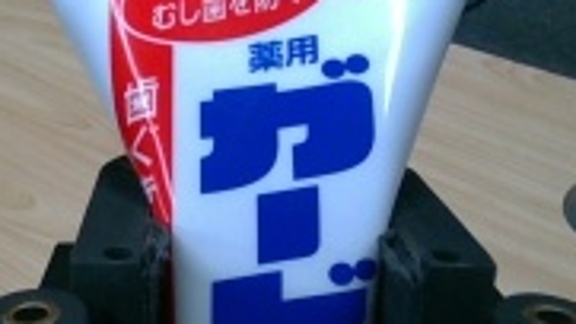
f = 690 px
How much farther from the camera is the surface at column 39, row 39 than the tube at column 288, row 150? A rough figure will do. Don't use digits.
sixteen inches
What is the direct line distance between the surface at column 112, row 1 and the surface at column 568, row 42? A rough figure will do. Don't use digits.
fifty-eight inches
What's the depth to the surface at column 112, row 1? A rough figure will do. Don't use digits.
three inches
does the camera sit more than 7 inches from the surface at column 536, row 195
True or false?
true
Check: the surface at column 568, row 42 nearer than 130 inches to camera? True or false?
true
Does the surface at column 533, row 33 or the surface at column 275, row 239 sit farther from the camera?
the surface at column 533, row 33
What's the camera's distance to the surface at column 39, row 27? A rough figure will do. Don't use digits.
nineteen inches
